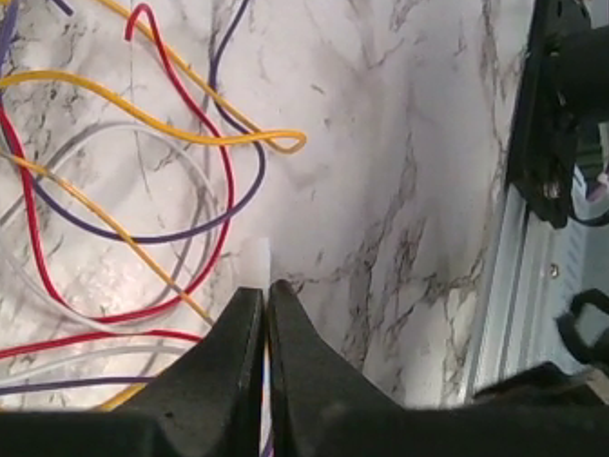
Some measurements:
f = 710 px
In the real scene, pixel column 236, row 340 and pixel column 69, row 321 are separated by 10.7 centimeters, point to point.
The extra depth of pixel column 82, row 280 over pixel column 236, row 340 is 9.6 centimeters.
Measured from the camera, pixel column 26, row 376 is 17.1 centimeters away.
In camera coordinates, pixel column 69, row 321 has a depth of 19.9 centimeters.
